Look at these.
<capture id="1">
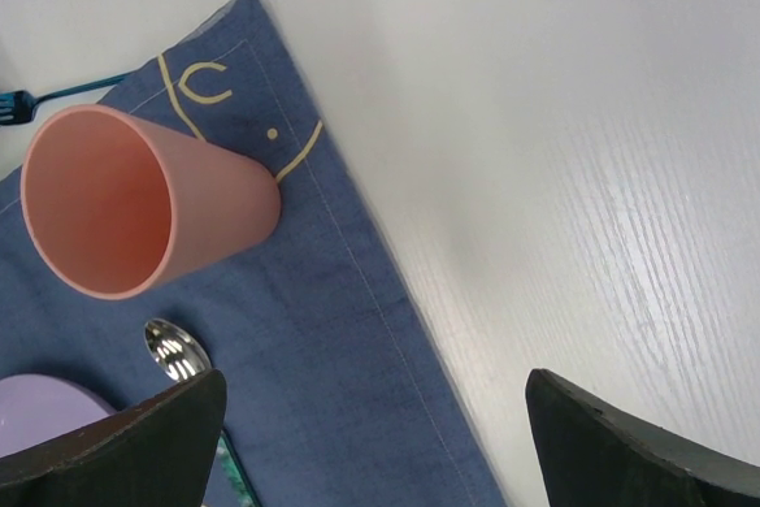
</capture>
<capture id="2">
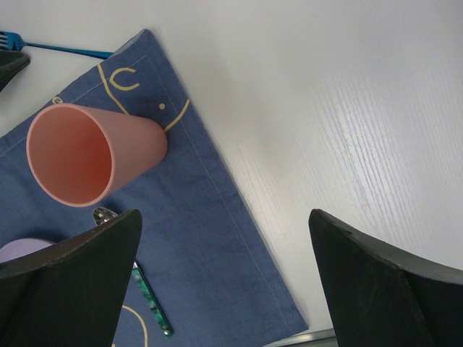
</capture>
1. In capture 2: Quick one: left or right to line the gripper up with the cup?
left
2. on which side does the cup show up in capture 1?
left
